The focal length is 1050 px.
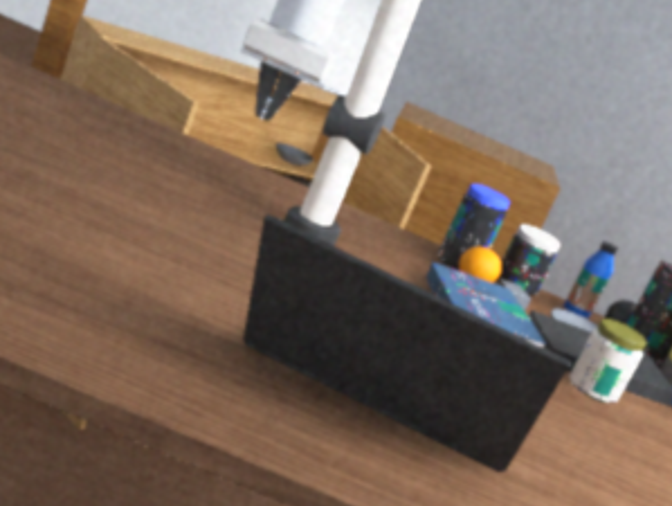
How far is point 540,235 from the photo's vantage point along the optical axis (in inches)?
72.06

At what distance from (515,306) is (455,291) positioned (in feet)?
0.383

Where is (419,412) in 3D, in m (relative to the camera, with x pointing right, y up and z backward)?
(0.091, -0.175, -1.133)

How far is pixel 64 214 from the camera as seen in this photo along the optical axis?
4.415 feet

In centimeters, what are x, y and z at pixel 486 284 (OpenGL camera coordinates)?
(24.6, -5.2, -169.8)

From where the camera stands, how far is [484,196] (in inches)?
69.54

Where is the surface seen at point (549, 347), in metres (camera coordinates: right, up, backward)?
(0.320, -0.141, -1.547)

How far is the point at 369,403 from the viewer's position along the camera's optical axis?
1162mm

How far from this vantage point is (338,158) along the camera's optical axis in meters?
1.586

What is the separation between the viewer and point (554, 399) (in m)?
1.415

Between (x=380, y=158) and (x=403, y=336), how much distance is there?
1.870m

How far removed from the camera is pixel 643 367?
1621 millimetres

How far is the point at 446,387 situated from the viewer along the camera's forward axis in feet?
3.557

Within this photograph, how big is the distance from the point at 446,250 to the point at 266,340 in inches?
27.54

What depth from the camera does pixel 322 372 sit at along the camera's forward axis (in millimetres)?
1163
